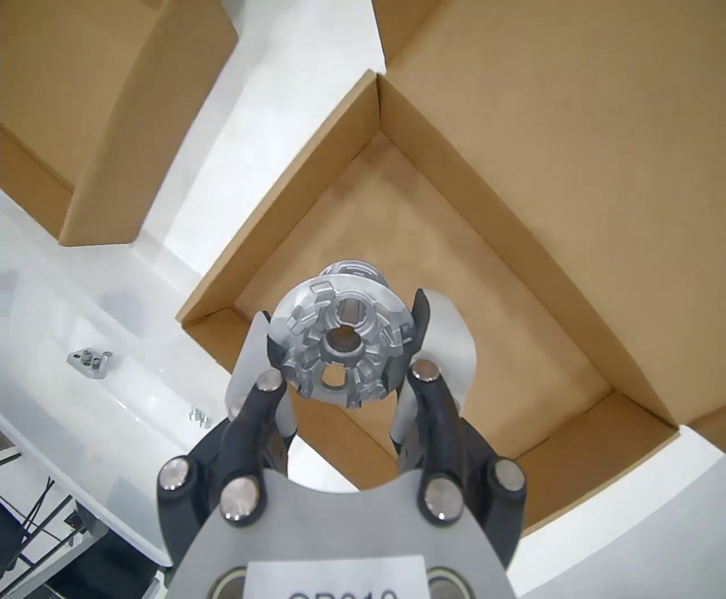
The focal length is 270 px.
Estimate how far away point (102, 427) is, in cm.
33.9
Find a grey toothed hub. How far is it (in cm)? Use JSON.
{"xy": [343, 317], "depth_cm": 10.7}
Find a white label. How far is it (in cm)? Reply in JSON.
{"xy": [379, 577], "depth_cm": 4.6}
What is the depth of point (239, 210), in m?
0.26
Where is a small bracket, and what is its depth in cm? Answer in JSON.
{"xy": [89, 362], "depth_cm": 29.5}
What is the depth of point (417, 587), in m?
0.04
